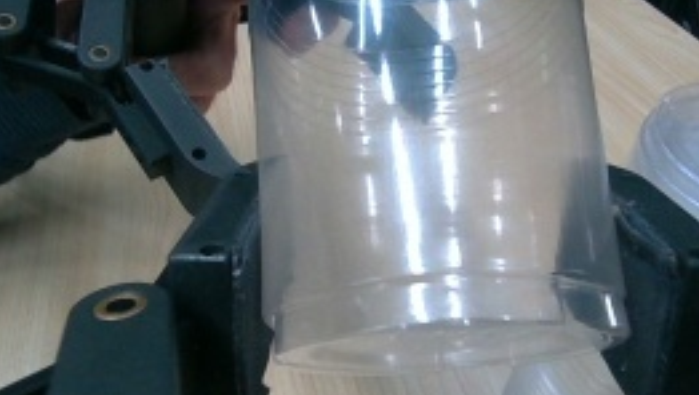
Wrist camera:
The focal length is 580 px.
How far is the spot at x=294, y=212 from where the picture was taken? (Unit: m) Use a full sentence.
The spot at x=294, y=212 has a depth from the camera of 0.075 m.
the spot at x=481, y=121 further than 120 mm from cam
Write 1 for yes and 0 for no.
0
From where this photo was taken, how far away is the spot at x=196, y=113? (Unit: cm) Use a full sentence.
The distance from the camera to the spot at x=196, y=113 is 13.3 cm.
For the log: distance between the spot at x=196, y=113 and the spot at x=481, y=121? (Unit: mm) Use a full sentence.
The real-world distance between the spot at x=196, y=113 and the spot at x=481, y=121 is approximately 82 mm.
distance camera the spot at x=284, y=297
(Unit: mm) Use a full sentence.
The camera is separated from the spot at x=284, y=297 by 74 mm.
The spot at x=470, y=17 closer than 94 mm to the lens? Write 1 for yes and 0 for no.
1
